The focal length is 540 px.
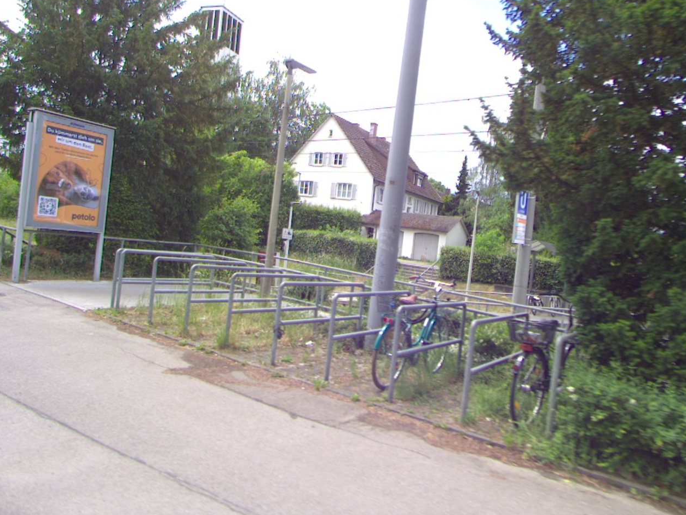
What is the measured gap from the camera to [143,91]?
1106 cm

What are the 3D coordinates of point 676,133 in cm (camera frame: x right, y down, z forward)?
(292, -104, 456)

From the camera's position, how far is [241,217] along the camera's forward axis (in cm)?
1424

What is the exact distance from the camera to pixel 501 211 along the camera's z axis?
49562 millimetres

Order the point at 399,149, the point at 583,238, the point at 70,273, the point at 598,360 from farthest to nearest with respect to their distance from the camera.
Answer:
the point at 70,273
the point at 399,149
the point at 583,238
the point at 598,360

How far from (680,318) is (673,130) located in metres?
1.51

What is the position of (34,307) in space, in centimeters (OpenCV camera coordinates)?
(-433, 67, 782)

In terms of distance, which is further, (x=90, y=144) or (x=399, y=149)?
(x=90, y=144)

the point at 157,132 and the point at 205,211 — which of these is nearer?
the point at 157,132

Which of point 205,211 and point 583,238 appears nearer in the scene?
point 583,238

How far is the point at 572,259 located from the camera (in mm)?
4769

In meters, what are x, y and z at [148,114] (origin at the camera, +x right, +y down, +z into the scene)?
(-4.15, -2.95, 11.70)

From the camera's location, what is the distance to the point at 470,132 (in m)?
5.06

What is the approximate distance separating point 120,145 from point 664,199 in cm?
1019

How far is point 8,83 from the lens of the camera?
36.1 feet

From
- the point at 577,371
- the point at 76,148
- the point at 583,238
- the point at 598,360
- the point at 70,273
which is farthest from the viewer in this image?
the point at 70,273

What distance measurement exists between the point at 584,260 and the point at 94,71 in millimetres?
9661

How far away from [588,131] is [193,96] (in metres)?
8.95

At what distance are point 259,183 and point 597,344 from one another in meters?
31.4

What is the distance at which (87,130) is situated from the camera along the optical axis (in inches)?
402

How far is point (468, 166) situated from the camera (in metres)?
64.9

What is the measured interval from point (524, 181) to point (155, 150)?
29.6 feet

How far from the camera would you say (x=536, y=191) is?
16.1 feet
